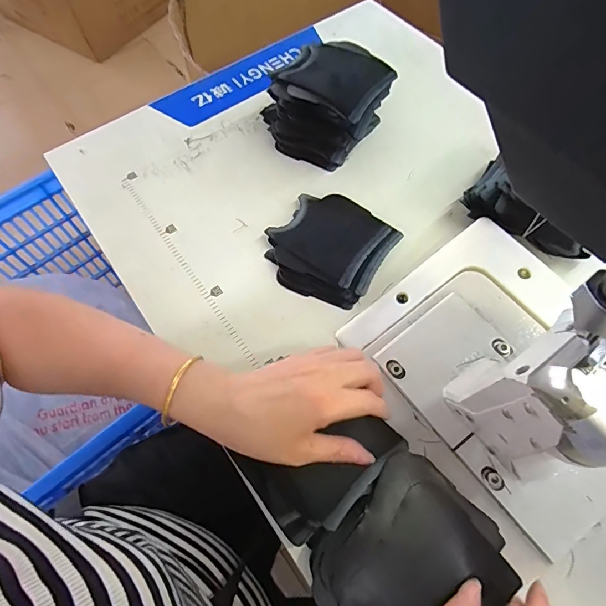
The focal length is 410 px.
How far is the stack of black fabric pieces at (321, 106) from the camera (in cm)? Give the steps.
Endpoints: (346, 41), (301, 160)
Real size ≈ 15.1 cm
Apparent size = √((346 − 301)² + (160 − 41)²) = 127 px
Depth = focal length × real size / apparent size = 410 × 15.1 / 127 = 48.7 cm
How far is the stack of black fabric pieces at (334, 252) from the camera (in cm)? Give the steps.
Endpoints: (267, 228), (366, 293)
Real size ≈ 12.5 cm
Apparent size = √((366 − 267)² + (293 − 228)²) = 118 px
Depth = focal length × real size / apparent size = 410 × 12.5 / 118 = 43.4 cm
